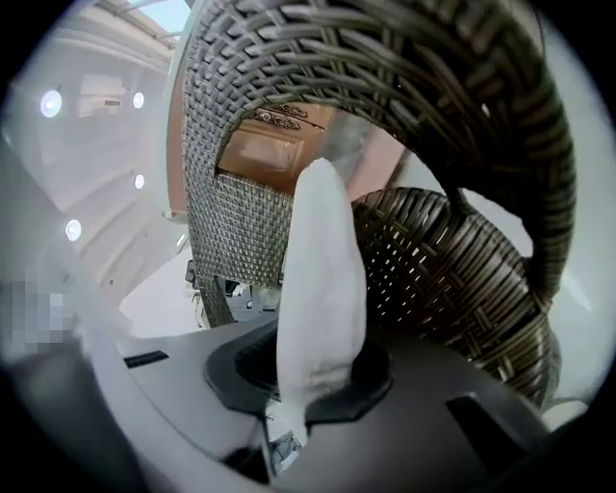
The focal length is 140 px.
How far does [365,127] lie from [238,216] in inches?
26.47

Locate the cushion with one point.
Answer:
(323,259)

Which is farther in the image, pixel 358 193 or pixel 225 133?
pixel 358 193

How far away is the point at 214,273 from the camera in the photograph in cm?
34.9

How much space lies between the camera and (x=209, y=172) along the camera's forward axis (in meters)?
0.215

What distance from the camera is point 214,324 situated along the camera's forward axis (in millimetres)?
331

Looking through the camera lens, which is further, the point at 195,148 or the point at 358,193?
the point at 358,193

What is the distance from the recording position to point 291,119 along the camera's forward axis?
10.14 inches

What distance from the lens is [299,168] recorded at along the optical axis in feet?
1.078

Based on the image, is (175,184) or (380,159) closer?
(175,184)

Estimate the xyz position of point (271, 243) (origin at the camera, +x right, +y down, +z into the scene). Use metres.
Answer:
(-0.077, 0.000, 0.319)

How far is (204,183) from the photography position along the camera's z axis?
234 millimetres

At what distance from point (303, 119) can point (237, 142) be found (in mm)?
155

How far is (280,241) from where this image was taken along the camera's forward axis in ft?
1.033

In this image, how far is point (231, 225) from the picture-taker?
296 mm

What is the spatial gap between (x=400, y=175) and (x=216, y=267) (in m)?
0.711

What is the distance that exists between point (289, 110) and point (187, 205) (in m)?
0.312

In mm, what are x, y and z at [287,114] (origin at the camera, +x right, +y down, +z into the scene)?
(-40, -274, 248)
